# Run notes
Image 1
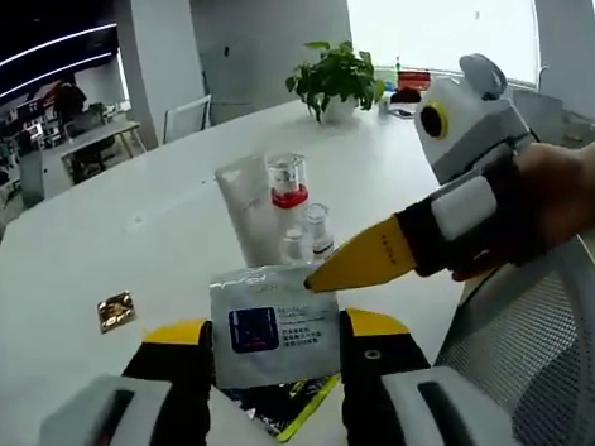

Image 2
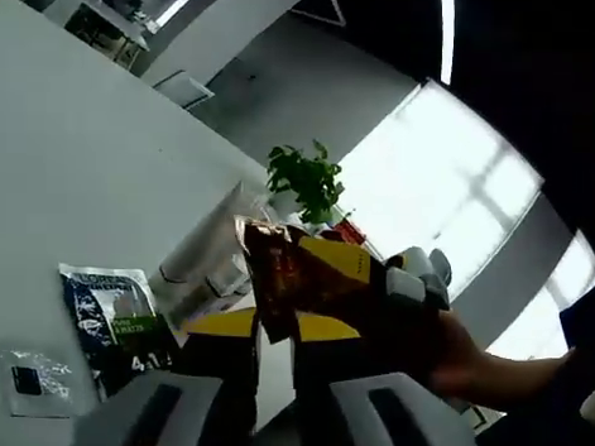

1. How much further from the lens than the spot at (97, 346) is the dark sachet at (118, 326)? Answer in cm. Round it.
4
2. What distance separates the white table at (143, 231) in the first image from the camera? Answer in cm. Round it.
49
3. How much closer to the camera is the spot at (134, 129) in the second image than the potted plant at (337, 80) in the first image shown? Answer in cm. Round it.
33
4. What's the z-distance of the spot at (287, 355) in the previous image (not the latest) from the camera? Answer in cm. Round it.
11
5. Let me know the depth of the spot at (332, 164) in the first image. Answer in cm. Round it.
67
